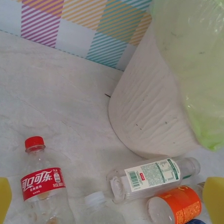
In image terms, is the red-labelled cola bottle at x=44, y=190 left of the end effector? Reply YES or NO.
YES
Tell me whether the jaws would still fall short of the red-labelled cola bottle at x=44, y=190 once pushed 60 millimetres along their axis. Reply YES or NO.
YES
